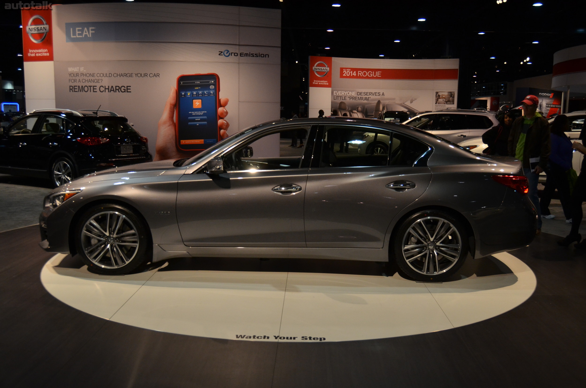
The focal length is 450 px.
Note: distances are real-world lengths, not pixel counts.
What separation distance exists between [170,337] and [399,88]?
19.2 meters

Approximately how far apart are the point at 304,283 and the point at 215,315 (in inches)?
37.5

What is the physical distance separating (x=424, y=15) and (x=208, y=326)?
55.1ft

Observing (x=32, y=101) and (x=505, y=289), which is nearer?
(x=505, y=289)

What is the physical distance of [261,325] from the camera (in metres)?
3.13

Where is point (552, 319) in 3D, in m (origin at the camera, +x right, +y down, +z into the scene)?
(1.89, 0.91, 3.29)

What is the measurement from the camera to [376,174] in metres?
3.84

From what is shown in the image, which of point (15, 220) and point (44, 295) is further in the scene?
point (15, 220)

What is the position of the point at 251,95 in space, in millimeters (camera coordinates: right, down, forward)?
(-993, -2339, 10750)

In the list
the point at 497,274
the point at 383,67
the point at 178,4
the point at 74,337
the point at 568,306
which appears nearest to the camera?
the point at 74,337

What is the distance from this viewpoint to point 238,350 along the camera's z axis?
110 inches

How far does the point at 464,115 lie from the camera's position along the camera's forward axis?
1128 centimetres

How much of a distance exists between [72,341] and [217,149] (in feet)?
6.24

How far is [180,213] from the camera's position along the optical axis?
3873 millimetres

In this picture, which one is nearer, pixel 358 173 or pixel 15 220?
pixel 358 173

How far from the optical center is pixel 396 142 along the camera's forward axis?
3979 millimetres

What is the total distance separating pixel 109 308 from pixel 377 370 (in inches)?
80.1

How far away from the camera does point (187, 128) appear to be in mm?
10711

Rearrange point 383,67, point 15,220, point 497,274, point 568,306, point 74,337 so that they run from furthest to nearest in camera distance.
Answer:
point 383,67
point 15,220
point 497,274
point 568,306
point 74,337

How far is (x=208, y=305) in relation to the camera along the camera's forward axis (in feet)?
11.4

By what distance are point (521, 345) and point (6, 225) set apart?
6152mm

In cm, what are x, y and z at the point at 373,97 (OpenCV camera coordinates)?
(364, -440, 2062)

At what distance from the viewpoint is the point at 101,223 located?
4012mm
